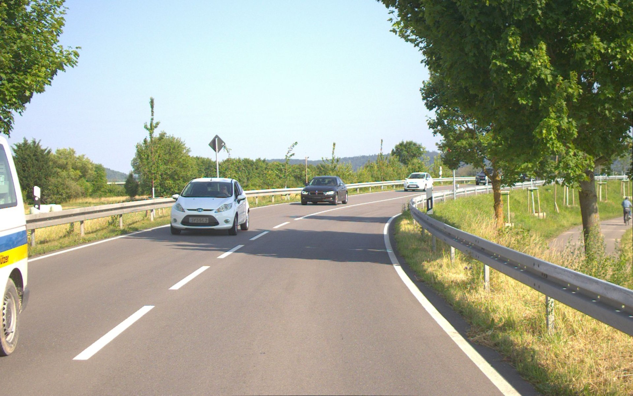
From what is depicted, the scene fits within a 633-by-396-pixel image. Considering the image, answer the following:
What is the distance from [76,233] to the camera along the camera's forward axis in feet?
88.2

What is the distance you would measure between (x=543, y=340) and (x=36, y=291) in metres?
4.59

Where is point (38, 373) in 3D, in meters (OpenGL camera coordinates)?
(-2.15, -1.38, -8.79)

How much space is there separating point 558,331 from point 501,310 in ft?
5.54

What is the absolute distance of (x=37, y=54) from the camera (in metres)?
22.9

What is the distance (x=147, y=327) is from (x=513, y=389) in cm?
435

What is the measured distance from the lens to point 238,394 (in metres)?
7.94

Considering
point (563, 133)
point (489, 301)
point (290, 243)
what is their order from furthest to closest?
1. point (290, 243)
2. point (563, 133)
3. point (489, 301)

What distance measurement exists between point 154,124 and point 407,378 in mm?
38837

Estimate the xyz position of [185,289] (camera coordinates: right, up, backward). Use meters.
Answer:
(-1.75, -1.29, -15.31)

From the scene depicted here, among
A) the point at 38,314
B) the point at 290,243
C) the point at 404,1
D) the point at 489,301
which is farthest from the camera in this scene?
the point at 290,243

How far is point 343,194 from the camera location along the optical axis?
5608cm

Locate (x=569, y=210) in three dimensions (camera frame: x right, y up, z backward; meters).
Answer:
(17.14, -1.09, -75.82)

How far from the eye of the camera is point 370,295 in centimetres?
1483

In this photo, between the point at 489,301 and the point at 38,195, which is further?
the point at 489,301

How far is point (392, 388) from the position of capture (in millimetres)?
8296

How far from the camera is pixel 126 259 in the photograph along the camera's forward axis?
68.0 feet

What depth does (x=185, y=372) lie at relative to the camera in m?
8.84

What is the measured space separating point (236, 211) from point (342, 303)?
15.7 metres

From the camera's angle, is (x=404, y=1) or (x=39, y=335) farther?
(x=404, y=1)

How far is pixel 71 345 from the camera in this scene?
1017 centimetres

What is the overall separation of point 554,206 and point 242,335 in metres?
60.5

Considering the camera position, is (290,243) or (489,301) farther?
(290,243)
